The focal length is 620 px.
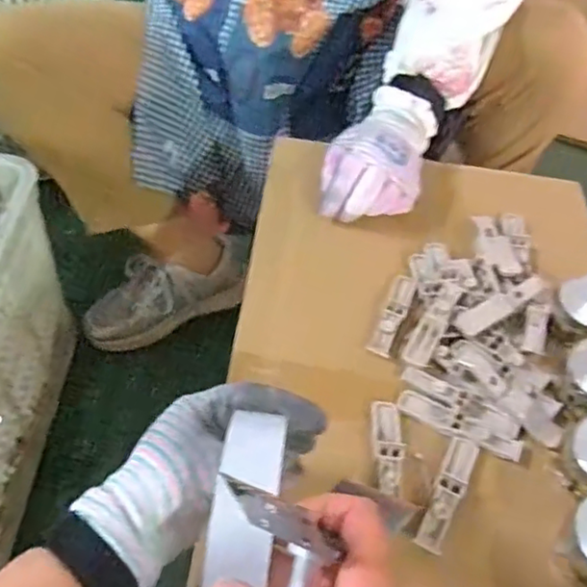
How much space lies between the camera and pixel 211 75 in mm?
828

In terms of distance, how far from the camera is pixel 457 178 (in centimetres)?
71.3

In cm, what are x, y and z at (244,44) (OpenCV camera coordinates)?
(-6.1, -31.3, 78.0)

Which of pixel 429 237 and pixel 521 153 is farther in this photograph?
pixel 521 153

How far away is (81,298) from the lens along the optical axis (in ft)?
2.875

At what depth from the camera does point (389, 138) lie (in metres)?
0.646

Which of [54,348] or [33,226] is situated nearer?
[33,226]

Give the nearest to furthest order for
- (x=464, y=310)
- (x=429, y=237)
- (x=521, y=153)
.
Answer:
(x=464, y=310)
(x=429, y=237)
(x=521, y=153)

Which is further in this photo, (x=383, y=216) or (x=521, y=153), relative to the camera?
(x=521, y=153)

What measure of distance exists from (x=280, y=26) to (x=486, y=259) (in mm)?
394

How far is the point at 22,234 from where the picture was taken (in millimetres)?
697

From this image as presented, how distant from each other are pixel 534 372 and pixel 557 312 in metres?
0.070

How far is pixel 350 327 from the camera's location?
58.0 cm

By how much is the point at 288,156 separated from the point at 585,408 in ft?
1.268

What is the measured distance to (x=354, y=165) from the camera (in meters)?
0.620

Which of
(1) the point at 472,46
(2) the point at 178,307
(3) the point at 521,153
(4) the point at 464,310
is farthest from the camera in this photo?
(2) the point at 178,307

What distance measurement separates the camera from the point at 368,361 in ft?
1.859

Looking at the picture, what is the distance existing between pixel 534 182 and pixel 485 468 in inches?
14.56

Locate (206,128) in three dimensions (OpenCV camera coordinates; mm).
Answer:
(-122, -231, 868)

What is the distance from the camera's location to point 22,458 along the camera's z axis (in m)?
0.776

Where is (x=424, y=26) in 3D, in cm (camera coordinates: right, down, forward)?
(14.9, -30.2, 70.2)

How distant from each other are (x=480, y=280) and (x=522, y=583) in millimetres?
271

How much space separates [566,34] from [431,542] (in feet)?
1.970
